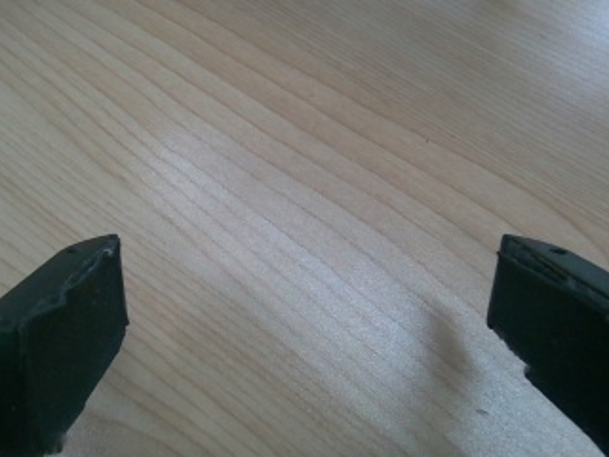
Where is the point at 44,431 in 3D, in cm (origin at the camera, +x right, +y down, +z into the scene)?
(-3.9, 3.1, 5.9)

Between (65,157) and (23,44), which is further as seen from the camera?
(23,44)

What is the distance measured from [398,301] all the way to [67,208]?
0.11 meters

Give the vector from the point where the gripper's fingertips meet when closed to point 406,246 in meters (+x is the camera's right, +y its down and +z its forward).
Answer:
(0.031, -0.001, 0.014)

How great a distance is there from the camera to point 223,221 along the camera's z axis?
0.418ft

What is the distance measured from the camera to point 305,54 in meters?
0.16

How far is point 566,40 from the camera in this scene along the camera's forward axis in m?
0.17

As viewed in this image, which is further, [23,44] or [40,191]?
[23,44]

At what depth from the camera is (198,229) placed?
0.13 m

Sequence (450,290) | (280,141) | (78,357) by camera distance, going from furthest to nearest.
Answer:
1. (280,141)
2. (450,290)
3. (78,357)

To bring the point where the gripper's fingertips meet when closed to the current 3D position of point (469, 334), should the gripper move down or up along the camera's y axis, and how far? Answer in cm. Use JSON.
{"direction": "down", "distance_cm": 2.2}

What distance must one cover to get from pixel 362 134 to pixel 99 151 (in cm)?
9.1

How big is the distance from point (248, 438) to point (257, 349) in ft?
0.07

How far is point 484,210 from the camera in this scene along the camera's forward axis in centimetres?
13.3

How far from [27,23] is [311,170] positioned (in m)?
0.14

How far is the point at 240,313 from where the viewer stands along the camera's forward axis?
0.12m

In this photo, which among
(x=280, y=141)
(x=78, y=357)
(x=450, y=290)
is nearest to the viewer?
(x=78, y=357)

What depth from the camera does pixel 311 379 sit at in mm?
109

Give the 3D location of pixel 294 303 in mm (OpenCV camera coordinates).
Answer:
(-3, 21, 117)

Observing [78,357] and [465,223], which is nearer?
[78,357]

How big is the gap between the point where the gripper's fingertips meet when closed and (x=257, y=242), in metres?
0.02

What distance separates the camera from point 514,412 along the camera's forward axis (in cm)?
10.8

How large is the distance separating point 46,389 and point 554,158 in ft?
0.51

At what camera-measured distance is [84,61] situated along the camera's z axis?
6.13 inches

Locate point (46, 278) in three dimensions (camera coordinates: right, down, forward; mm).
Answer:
(-44, 9, 67)

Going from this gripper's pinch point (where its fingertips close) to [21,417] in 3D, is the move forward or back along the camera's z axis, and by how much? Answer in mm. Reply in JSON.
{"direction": "back", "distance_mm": 57}

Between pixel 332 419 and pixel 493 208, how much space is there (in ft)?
0.26
